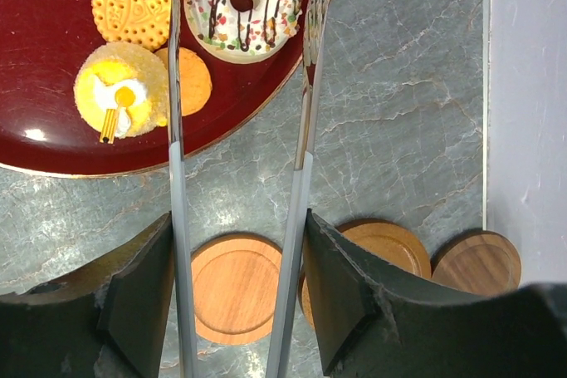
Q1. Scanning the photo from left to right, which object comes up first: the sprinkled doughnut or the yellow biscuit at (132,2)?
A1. the yellow biscuit

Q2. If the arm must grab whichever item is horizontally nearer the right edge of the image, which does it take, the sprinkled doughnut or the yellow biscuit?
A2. the sprinkled doughnut

